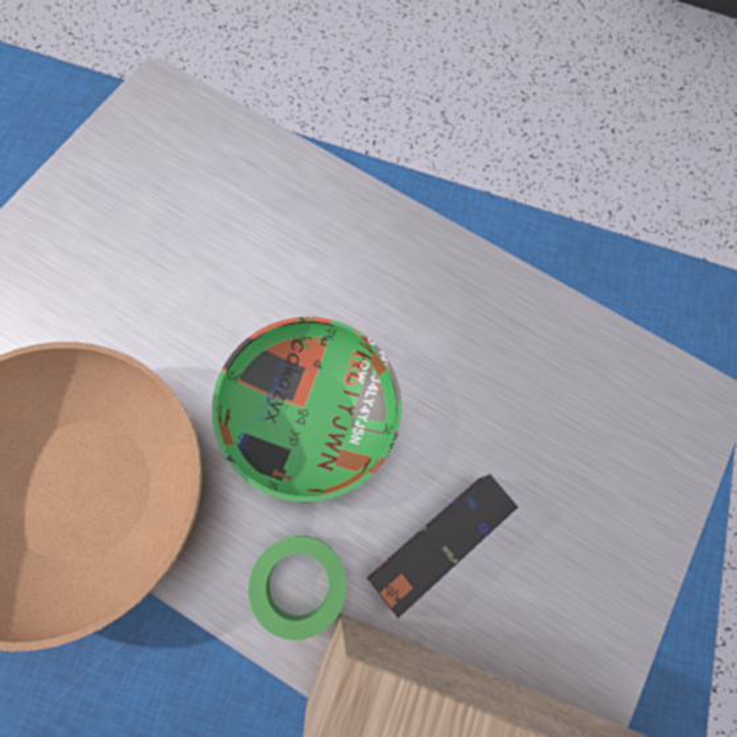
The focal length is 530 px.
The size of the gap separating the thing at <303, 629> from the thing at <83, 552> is 4 centimeters.
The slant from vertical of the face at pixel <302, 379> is 90 deg.
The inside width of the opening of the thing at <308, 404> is 10 centimeters.
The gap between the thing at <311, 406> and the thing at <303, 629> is 2 centimeters.
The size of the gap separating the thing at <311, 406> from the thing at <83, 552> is 1 centimeter.
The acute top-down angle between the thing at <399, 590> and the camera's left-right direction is 39 deg.
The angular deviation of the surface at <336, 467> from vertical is 61 deg.
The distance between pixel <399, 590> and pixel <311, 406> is 11 centimeters.
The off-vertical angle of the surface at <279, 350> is 53 deg.
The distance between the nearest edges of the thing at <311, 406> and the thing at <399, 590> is 4 centimeters.
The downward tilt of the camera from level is 73 deg.
